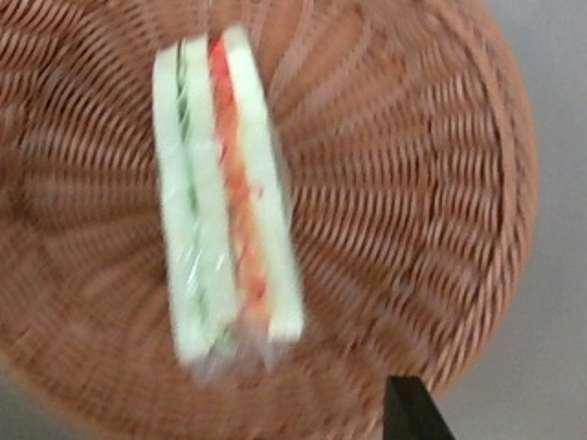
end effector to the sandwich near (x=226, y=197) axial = 5.4 in
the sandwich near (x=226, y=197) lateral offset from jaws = 0.4 in to the right
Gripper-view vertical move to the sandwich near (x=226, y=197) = up
